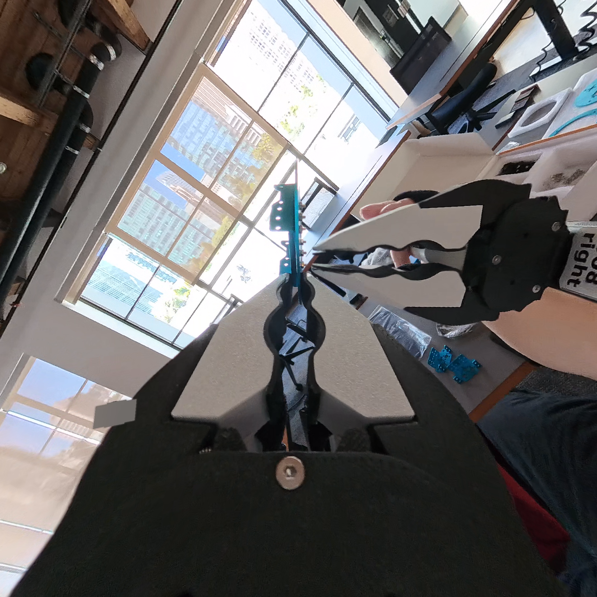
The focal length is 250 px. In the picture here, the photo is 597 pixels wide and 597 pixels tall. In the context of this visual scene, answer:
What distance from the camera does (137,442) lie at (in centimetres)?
5.9

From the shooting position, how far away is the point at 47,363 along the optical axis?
3839 millimetres

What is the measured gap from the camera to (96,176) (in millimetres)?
3069

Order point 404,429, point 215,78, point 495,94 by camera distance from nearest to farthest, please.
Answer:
point 404,429 < point 495,94 < point 215,78

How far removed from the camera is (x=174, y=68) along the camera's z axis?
9.388ft

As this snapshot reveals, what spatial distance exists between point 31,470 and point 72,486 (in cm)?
72.5

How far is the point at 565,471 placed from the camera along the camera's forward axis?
0.43 meters

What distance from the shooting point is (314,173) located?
3.71 meters

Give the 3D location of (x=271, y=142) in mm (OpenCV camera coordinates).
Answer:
(-374, -2198, 3524)

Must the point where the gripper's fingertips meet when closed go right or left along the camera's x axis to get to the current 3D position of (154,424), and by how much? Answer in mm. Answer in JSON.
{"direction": "left", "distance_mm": 36}

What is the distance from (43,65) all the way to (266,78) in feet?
7.46

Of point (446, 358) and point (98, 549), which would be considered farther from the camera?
point (446, 358)

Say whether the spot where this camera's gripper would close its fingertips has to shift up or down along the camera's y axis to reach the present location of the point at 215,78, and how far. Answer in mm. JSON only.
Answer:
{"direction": "up", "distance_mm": 2754}

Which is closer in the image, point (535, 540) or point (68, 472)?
point (535, 540)

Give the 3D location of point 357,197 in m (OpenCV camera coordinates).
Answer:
(0.403, -0.696, 1.722)

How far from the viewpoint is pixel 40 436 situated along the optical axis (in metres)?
4.24

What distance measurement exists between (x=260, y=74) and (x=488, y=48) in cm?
273.7

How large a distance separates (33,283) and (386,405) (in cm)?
483.0

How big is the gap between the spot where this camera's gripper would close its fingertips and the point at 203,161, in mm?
4031

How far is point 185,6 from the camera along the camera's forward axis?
2701mm

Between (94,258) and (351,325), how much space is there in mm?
4481

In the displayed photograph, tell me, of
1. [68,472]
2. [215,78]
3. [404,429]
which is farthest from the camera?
[68,472]

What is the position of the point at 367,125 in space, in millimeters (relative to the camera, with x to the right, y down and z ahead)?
(1020, -2539, 3674)

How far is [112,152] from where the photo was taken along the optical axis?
9.889ft

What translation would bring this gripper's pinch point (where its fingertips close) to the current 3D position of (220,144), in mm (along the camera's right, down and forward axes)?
(-1063, -2098, 3281)

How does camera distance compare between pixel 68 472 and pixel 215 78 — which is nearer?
pixel 215 78

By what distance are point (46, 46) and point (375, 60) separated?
127.15 inches
